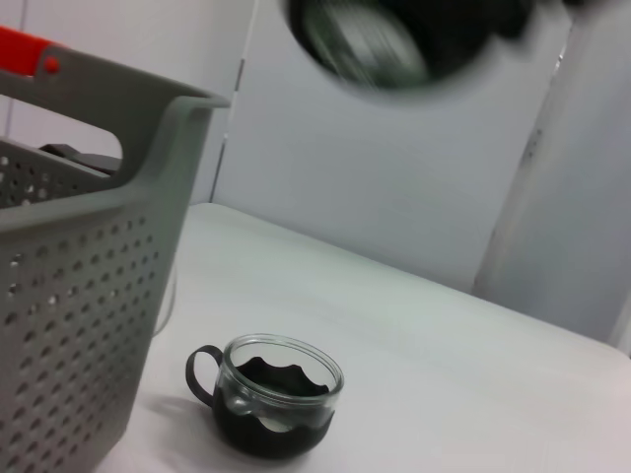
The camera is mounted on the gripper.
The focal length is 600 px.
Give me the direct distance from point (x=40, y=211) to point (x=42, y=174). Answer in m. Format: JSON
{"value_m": 0.191}
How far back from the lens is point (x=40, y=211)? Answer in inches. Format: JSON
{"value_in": 7.1}
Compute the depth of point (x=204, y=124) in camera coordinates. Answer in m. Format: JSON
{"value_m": 0.273}
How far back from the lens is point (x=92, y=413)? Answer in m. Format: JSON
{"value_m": 0.272}
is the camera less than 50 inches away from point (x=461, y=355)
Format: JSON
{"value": true}
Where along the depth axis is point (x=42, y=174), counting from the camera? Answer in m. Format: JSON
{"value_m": 0.354}
